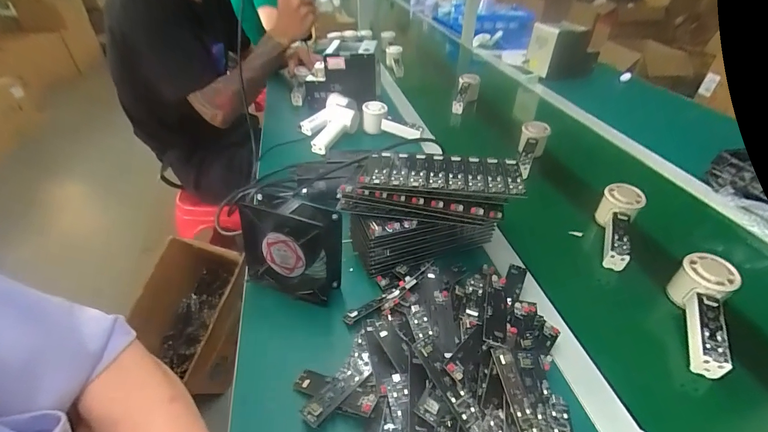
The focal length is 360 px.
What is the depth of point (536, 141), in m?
0.723
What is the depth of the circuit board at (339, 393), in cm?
36.0
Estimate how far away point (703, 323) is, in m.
0.411
